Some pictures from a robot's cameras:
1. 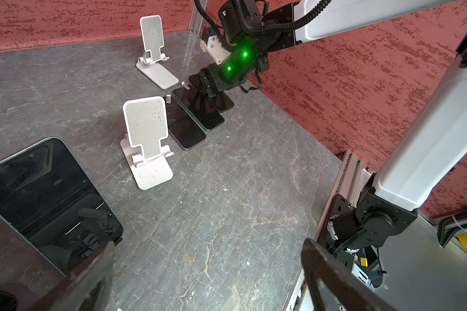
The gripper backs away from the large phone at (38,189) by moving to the right.
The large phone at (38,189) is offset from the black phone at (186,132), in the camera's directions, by 4.4 inches left, 2.6 inches down and 9.8 inches back.
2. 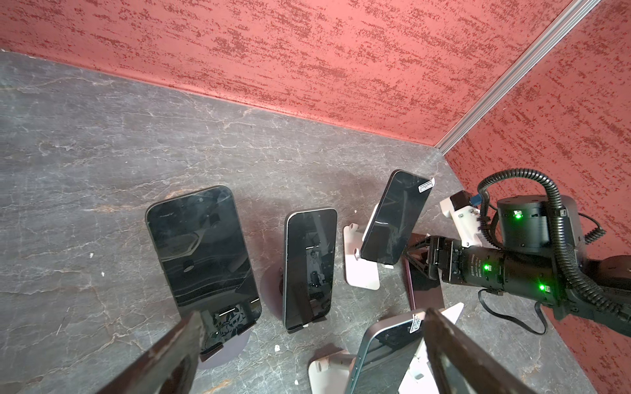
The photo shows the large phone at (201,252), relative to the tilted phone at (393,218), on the left.
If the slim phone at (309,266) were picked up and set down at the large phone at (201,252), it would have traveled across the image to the left.
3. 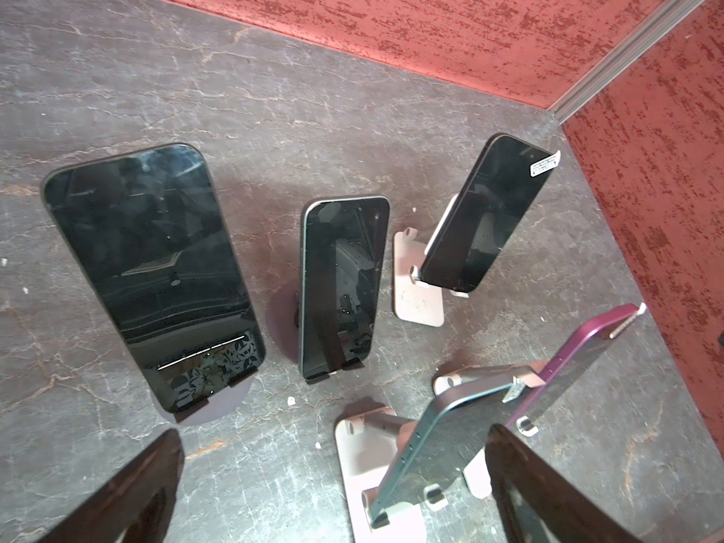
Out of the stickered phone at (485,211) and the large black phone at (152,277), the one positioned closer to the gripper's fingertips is the large black phone.
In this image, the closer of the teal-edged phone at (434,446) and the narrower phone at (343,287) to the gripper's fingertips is the teal-edged phone.
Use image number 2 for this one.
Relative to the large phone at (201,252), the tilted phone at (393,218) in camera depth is farther.
